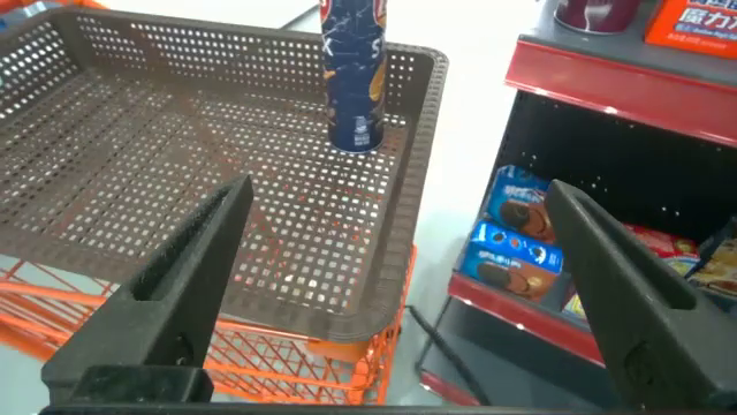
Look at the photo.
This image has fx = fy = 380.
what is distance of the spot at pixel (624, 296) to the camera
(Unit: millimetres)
87 millimetres
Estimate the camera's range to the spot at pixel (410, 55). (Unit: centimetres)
43.5 centimetres
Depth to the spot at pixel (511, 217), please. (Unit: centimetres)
66.6 centimetres
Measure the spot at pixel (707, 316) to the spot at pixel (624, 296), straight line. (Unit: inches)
0.6 inches
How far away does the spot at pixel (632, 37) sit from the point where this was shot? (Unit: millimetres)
335 millimetres
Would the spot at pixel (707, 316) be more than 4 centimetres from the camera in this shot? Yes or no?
yes
